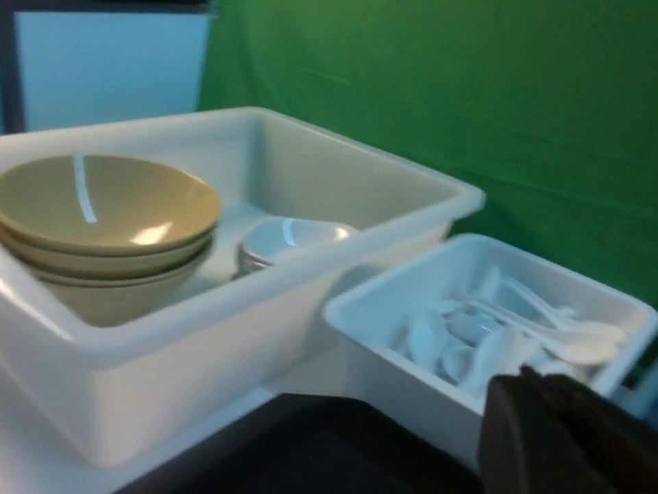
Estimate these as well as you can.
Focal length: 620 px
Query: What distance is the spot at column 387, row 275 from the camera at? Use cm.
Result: about 62.8 cm
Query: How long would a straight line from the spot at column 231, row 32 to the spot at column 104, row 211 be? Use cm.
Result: about 45.7 cm
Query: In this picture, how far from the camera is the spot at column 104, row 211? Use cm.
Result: about 68.4 cm
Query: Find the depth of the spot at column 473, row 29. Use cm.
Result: about 73.4 cm
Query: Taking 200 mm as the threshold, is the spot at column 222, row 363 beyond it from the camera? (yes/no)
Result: yes
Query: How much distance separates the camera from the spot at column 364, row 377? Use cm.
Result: about 56.0 cm
